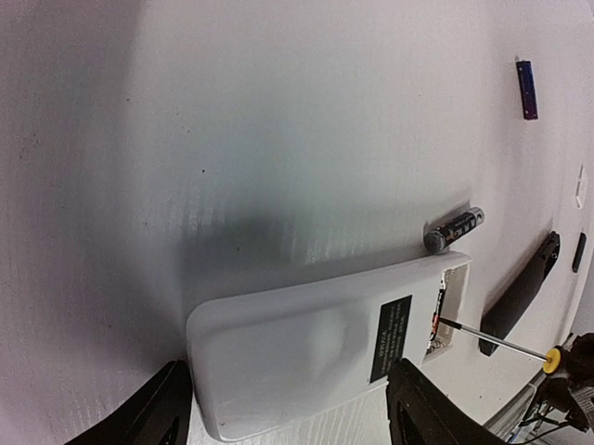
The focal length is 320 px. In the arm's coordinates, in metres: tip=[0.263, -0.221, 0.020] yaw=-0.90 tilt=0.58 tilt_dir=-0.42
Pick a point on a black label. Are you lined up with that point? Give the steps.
Black label: pixel (394, 312)
Spot straight below the gripper: (287, 380)
Offset right in the image: about 0.045 m
Offset up in the image: about 0.014 m
Image right, in the arm's axes = (cos(yaw), sin(yaw)) = (cos(-0.90), sin(-0.90)) = (0.622, -0.783)
Image up, in the arm's axes = (-sin(yaw), cos(yaw)) = (0.783, 0.622)
Move = offset right * image right + offset up * image up = 0.045 * (0.622, -0.783) + 0.014 * (0.783, 0.622) = (0.039, -0.027) m
Goal = tip + move = (0.263, -0.221) + (0.039, -0.027) = (0.302, -0.248) m
Distance to move = sqrt(0.039^2 + (-0.027)^2) = 0.047 m
Lined up (within 0.02 m)? 0.047 >= 0.02, so no
